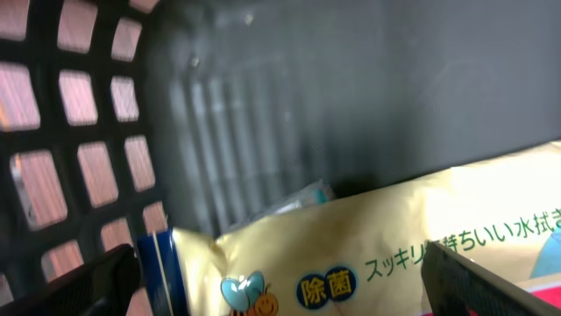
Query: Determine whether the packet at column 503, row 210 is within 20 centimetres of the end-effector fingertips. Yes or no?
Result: Yes.
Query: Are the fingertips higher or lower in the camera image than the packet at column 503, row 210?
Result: Lower.
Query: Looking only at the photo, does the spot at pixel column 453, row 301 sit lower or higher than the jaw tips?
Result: Lower.
